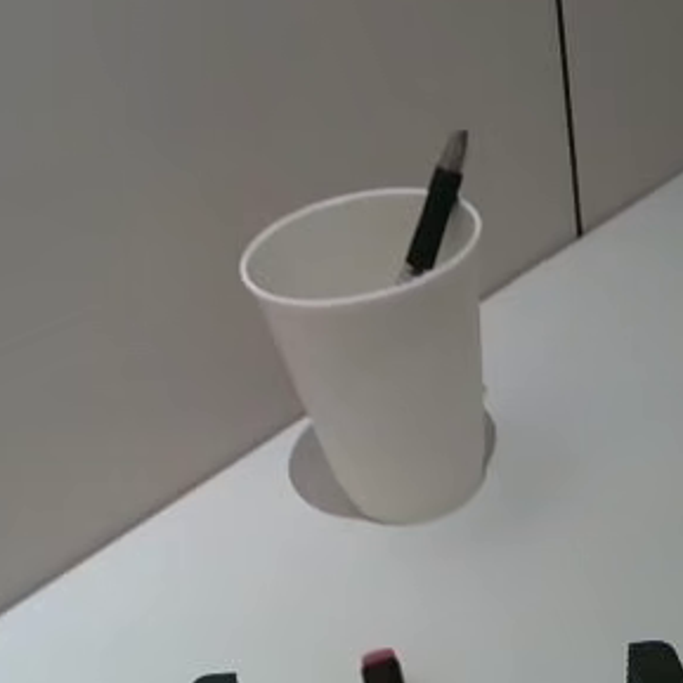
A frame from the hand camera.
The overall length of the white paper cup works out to 127 millimeters.
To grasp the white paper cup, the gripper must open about 73 millimeters.
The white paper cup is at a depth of 321 millimeters.
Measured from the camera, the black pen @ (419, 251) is 352 millimeters away.
